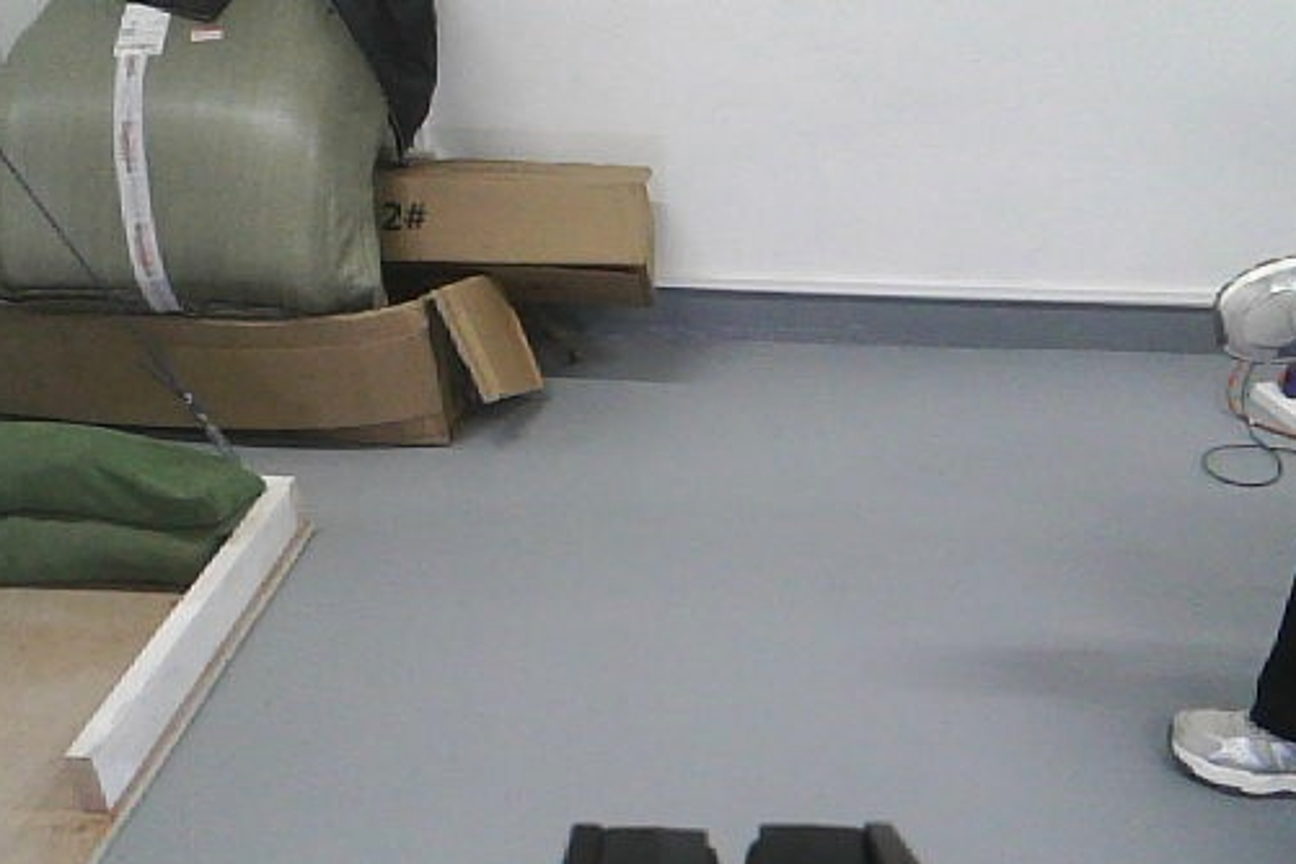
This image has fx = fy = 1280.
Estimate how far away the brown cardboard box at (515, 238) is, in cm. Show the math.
Physical size ~ 24.5 cm
Edge pixels: (514, 301), (517, 164)
Size in the image = sqrt((517 - 514)**2 + (301 - 164)**2) = 137 px
Depth = focal length * physical size / size in the image = 1280 * 24.5 / 137 = 228.9 cm
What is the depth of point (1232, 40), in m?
2.331
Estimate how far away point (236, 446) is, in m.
2.241
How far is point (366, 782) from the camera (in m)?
1.498
